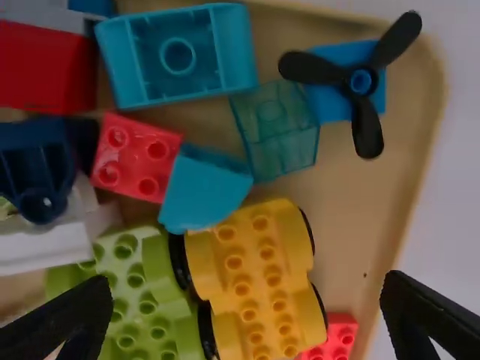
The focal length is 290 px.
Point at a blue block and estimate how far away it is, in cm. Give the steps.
Pixel: (166, 56)
Opposite edges: (107, 65), (252, 42)
Apparent span = sqrt((252 - 107)^2 + (65 - 42)^2) = 147 px
Real span: about 5.8 cm
Depth = focal length * real span / apparent span = 290 * 5.8 / 147 = 11.4 cm
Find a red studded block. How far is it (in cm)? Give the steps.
Pixel: (137, 153)
Opposite edges: (122, 193), (144, 124)
Apparent span = sqrt((144 - 122)^2 + (193 - 124)^2) = 72 px
Real span: about 3.2 cm
Depth = focal length * real span / apparent span = 290 * 3.2 / 72 = 12.9 cm
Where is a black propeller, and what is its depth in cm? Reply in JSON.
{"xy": [301, 67], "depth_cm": 12.1}
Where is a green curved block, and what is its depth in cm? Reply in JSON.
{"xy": [154, 324], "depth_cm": 14.8}
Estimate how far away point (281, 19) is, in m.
0.136
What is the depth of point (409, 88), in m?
0.154
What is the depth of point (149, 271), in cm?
13.6
